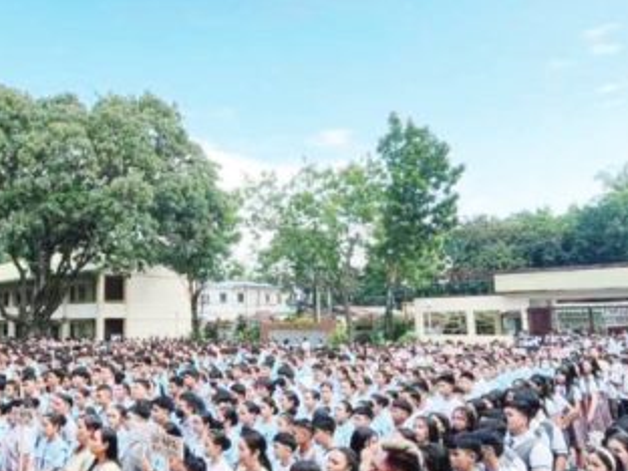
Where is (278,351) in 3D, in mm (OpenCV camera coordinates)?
(-1143, 3459, 18417)

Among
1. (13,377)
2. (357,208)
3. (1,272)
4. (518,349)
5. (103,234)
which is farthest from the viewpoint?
(1,272)

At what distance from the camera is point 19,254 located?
2472 centimetres

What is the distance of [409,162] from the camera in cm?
3114

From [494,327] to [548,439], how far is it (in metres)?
32.1

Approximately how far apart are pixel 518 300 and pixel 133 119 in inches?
889

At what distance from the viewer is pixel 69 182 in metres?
22.6

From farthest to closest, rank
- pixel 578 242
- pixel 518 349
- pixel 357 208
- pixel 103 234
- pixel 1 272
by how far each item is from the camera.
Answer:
pixel 578 242, pixel 1 272, pixel 357 208, pixel 103 234, pixel 518 349

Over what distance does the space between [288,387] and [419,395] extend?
180cm

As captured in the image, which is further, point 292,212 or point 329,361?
point 292,212

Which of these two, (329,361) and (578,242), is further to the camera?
(578,242)

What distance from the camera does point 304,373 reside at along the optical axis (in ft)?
43.7

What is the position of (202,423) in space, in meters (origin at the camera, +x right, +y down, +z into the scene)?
(-1.08, 1.80, 5.75)

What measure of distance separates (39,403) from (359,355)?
11399mm

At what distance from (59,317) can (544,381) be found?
3324cm

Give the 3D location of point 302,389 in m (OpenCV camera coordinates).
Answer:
(-0.22, 2.37, 9.56)

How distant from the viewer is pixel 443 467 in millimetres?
4301

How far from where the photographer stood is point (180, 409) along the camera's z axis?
6.89 meters

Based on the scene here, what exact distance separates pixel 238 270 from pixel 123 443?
1405 inches

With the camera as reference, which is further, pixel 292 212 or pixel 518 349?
pixel 292 212

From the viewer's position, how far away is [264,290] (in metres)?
58.1

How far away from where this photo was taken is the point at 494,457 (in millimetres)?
4640

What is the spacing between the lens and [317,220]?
103 feet
